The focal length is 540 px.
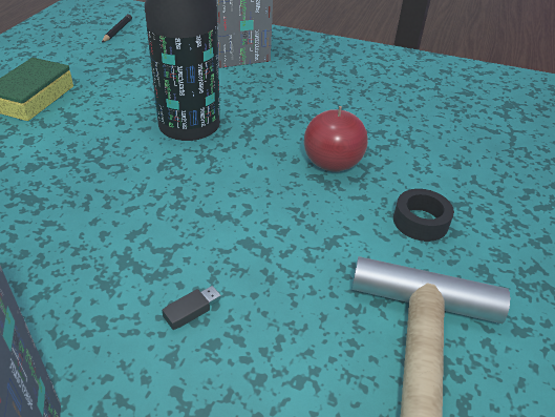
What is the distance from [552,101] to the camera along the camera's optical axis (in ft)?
2.18

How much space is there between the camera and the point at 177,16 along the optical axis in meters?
0.48

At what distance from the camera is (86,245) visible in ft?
1.49

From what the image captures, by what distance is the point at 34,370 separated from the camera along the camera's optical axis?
29.3 centimetres

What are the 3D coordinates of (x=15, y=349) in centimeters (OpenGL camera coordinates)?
(-13.2, -7.1, -26.3)

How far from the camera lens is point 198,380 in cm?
36.8

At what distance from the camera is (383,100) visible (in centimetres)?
65.1

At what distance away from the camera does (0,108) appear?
1.927ft

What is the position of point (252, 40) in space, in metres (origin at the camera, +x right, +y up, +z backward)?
(-0.033, 0.216, -0.684)

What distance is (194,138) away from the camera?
572 mm

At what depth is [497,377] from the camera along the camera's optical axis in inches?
15.14

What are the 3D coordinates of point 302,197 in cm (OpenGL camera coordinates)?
(2.3, 1.0, -51.3)
